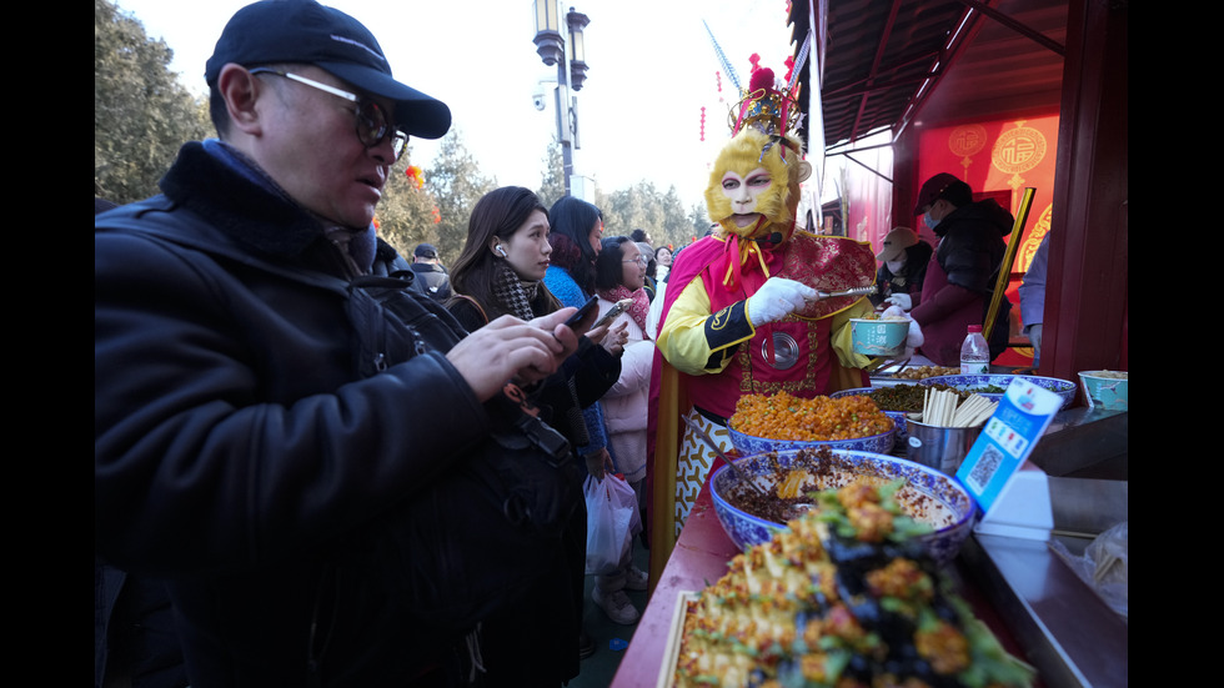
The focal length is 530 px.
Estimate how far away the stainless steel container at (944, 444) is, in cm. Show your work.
Opposite edges: (906, 425), (983, 425)
True size ≈ 21.7 cm
Apparent size = 983 − 906 = 77 px
Depth = focal length × true size / apparent size = 530 × 21.7 / 77 = 149.4 cm
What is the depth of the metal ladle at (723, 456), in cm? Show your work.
Opposite edges: (684, 414), (762, 496)
True size ≈ 29.5 cm
Apparent size = √((762 − 684)² + (496 − 414)²) = 113 px
Depth = focal length × true size / apparent size = 530 × 29.5 / 113 = 138.4 cm
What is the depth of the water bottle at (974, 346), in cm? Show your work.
Opposite edges: (975, 324), (974, 374)
True size ≈ 25.7 cm
Apparent size = √((975 − 974)² + (374 − 324)²) = 50 px
Depth = focal length × true size / apparent size = 530 × 25.7 / 50 = 272.4 cm
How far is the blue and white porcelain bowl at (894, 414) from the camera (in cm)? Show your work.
Opposite edges: (832, 396), (922, 396)
True size ≈ 31.7 cm
Apparent size = 922 − 832 = 90 px
Depth = focal length × true size / apparent size = 530 × 31.7 / 90 = 186.7 cm
